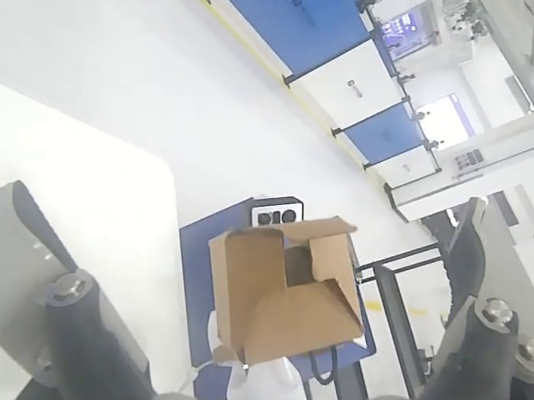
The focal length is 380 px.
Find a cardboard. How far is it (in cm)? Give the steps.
Location: (285, 288)
Endpoints: (279, 225), (295, 354)
Size in the image = √((295 − 279)² + (354 − 225)²) = 130 px
Real size ≈ 8.0 cm
Distance from the camera = focal length × real size / size in the image = 380 × 8.0 / 130 = 23.4 cm
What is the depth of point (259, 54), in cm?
407.5
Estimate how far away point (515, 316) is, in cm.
8.4
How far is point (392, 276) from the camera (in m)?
2.063
